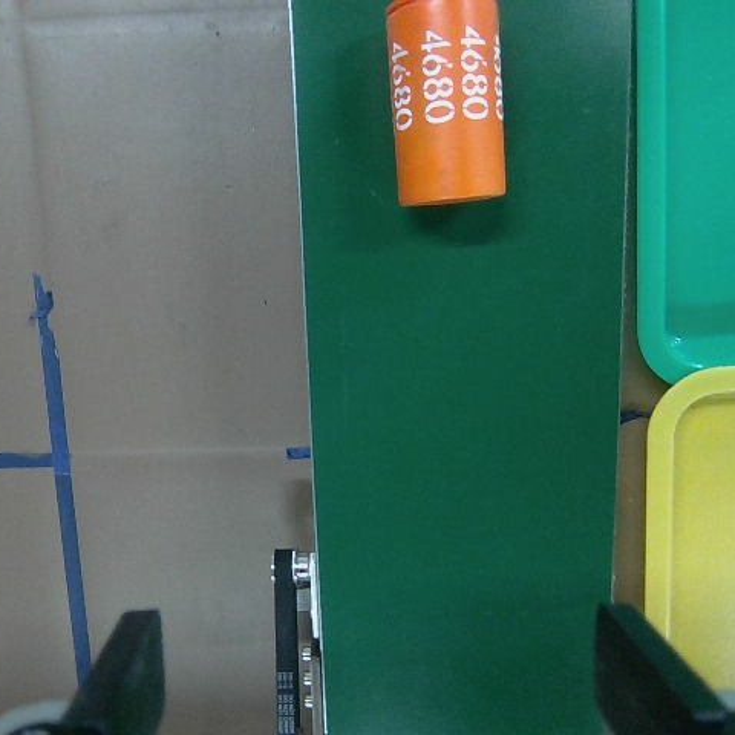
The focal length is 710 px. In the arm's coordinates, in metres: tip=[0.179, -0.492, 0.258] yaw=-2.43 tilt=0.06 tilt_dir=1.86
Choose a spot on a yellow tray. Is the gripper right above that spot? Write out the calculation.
Yellow tray: at (726, 590)
Spot straight below the gripper: (358, 432)
Gap right in the picture ≈ 0.223 m
Gap up in the picture ≈ -0.118 m
Picture right, in the arm's axes = (cos(yaw), sin(yaw)) = (cos(-2.43), sin(-2.43)) = (-0.757, -0.653)
Picture up, in the arm's axes = (-sin(yaw), cos(yaw)) = (0.653, -0.757)
Move = gap right × picture right + gap up × picture up = 0.223 × (-0.757, -0.653) + (-0.118) × (0.653, -0.757) = (-0.246, -0.056) m
Goal = tip + move = (0.179, -0.492) + (-0.246, -0.056) = (-0.067, -0.548) m
Distance to move = √((-0.246)² + (-0.056)²) = 0.252 m
Lined up (within 0.02 m)? 0.252 ≥ 0.02, so no
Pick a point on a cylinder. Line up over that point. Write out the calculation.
Cylinder: at (444, 42)
Spot straight below the gripper: (358, 432)
Gap right in the picture ≈ 0.035 m
Gap up in the picture ≈ 0.166 m
Picture right, in the arm's axes = (cos(yaw), sin(yaw)) = (cos(-2.43), sin(-2.43)) = (-0.757, -0.653)
Picture up, in the arm's axes = (-sin(yaw), cos(yaw)) = (0.653, -0.757)
Move = gap right × picture right + gap up × picture up = 0.035 × (-0.757, -0.653) + 0.166 × (0.653, -0.757) = (0.082, -0.149) m
Goal = tip + move = (0.179, -0.492) + (0.082, -0.149) = (0.261, -0.641) m
Distance to move = √(0.082² + (-0.149)²) = 0.170 m
Lined up before moving (within 0.02 m)? 0.170 ≥ 0.02, so no
